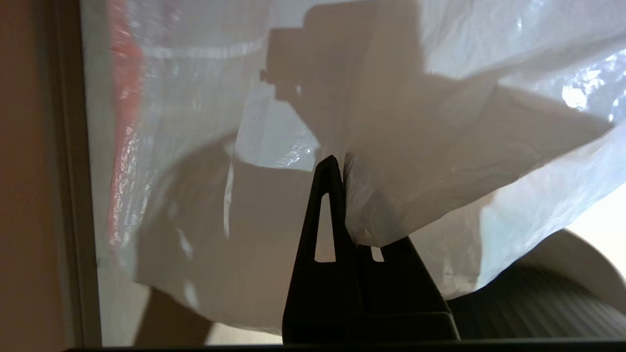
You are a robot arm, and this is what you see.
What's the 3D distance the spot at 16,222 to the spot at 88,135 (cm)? approximately 12.4 cm
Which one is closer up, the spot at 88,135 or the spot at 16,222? the spot at 16,222
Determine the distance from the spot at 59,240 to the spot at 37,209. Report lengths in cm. approximately 4.9 cm
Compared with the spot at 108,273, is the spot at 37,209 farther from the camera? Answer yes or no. no
